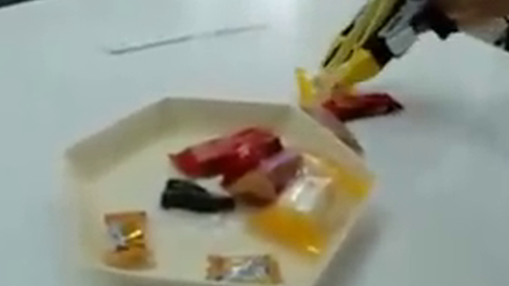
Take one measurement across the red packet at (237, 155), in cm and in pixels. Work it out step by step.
Physical size: about 8.7 cm
Opposite edges: (181, 174), (282, 140)
Size in the image = sqrt((282 - 181)^2 + (174 - 140)^2) = 107 px
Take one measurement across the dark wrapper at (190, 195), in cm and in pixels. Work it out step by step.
Physical size: about 4.9 cm
Opposite edges: (163, 192), (234, 202)
Size in the image = sqrt((234 - 163)^2 + (202 - 192)^2) = 72 px
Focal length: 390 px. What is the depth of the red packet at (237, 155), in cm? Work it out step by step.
Depth = focal length * physical size / size in the image = 390 * 8.7 / 107 = 31.7 cm
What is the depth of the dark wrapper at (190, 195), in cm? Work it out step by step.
Depth = focal length * physical size / size in the image = 390 * 4.9 / 72 = 26.5 cm
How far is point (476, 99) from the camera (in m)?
0.48
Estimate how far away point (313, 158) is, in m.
0.28
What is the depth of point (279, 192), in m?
0.26
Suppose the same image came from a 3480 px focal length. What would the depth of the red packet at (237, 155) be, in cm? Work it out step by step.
Depth = focal length * physical size / size in the image = 3480 * 8.7 / 107 = 283.0 cm
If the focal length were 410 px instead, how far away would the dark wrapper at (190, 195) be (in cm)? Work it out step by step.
Depth = focal length * physical size / size in the image = 410 * 4.9 / 72 = 27.9 cm
